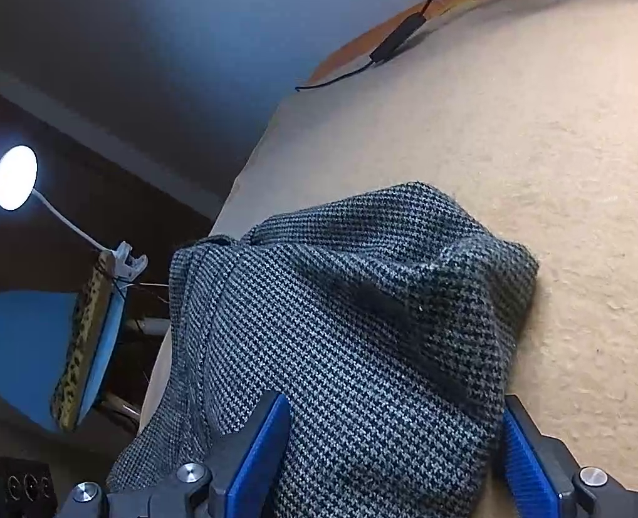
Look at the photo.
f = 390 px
Which of pixel <168, 421> or pixel <387, 510> is the shorter distance from the camera? pixel <387, 510>
Distance of pixel <183, 180> from the lens? Roughly is fine. 1558 millimetres
Can you tell how far pixel <67, 423> is from the camera? Roughly is fine. 541 millimetres
Find which of pixel <371, 237> and pixel <539, 401> lies farther from the camera. pixel <371, 237>
